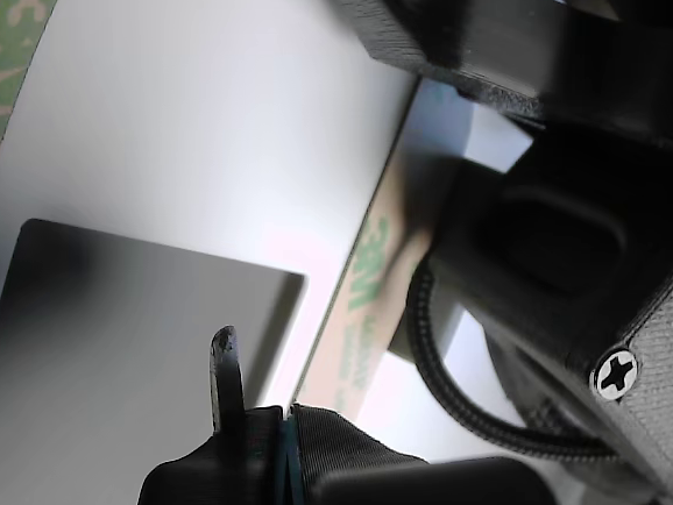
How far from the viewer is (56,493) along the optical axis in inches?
5.57

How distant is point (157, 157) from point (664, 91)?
0.085 m

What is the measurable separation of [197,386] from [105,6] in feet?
0.274

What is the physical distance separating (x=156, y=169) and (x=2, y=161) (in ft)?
0.104

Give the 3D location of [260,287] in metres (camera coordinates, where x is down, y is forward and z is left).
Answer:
(0.007, 0.169, 0.016)

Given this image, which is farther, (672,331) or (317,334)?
(317,334)

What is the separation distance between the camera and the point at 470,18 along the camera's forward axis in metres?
0.124

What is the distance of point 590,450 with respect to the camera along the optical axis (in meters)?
0.187

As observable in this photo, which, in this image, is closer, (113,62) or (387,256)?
(113,62)

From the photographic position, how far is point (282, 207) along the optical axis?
16.5 centimetres

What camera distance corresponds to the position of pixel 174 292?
149 millimetres

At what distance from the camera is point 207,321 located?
16.0 cm

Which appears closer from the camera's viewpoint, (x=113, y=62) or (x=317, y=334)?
(x=113, y=62)

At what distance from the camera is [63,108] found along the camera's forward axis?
0.115 m

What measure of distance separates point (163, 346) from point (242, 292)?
2.1 centimetres

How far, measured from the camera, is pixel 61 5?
4.21 inches

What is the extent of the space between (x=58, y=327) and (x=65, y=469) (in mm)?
32

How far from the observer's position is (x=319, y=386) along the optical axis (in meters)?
0.199

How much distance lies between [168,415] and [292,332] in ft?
0.122

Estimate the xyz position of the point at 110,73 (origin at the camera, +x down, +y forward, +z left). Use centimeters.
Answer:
(-2.9, 12.0, 3.6)

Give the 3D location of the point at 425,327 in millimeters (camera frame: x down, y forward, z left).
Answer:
(18, 193, -21)
